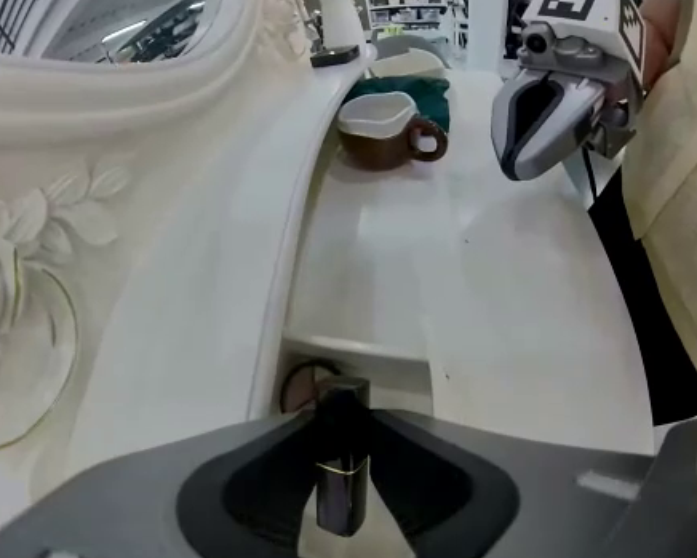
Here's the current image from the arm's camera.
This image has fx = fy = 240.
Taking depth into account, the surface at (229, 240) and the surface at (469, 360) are 19 cm apart.
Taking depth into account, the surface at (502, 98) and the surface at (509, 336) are 21 cm apart.
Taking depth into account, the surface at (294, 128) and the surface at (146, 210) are 15 cm apart.
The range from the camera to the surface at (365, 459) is 9 cm.
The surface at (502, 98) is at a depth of 17 cm.
